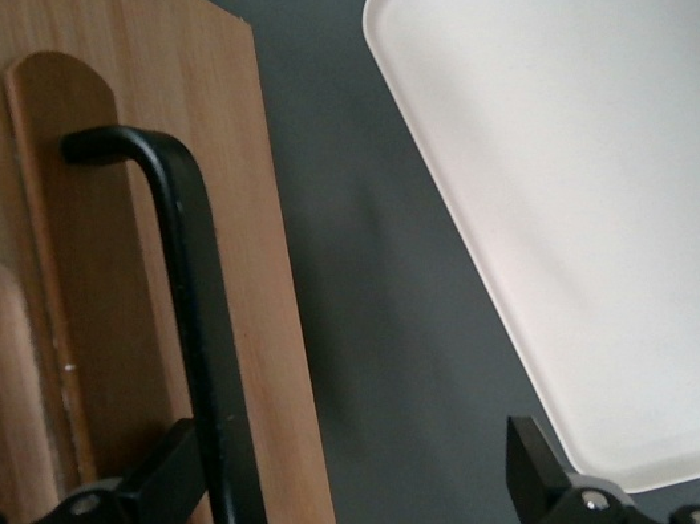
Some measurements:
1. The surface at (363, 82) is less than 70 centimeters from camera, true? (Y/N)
Y
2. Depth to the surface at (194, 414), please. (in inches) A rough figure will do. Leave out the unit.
5
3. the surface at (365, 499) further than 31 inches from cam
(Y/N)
N
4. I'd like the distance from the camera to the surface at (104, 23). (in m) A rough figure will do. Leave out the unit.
0.16
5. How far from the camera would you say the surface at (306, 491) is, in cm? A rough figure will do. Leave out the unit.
21
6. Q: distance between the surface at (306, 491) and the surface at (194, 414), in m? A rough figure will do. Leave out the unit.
0.11
